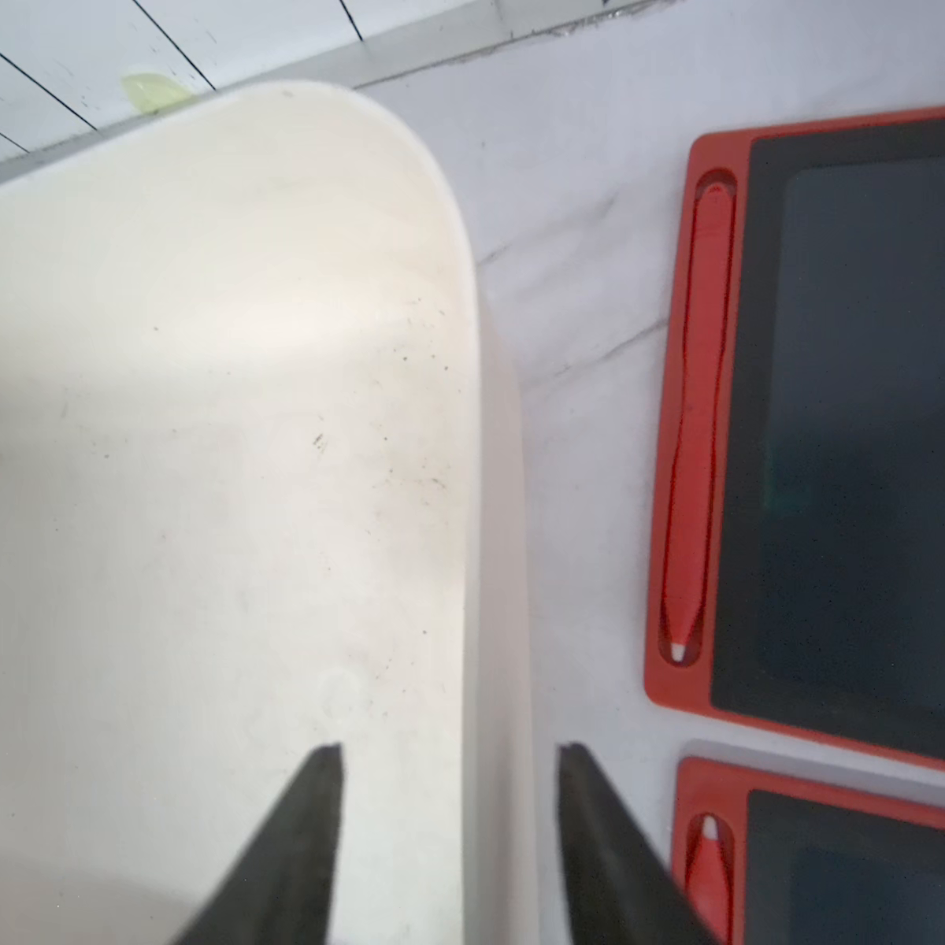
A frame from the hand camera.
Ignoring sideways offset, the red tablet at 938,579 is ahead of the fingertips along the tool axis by 1.3 in.
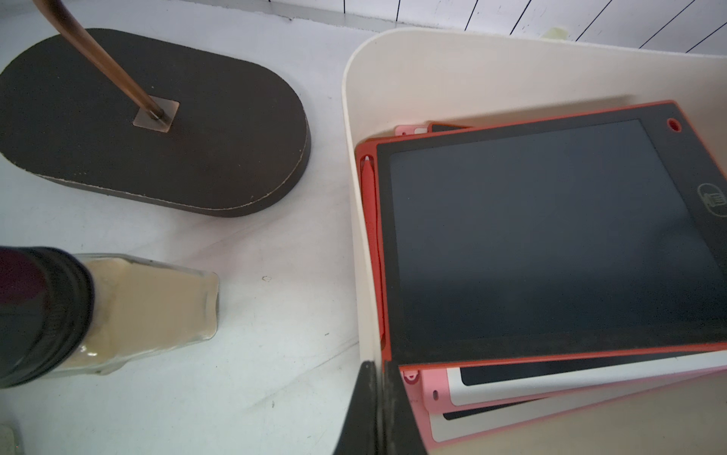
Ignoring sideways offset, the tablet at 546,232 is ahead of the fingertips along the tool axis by 2.4 in.
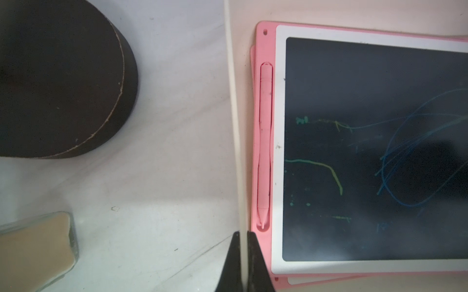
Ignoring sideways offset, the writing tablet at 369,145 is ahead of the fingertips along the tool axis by 2.0 in.
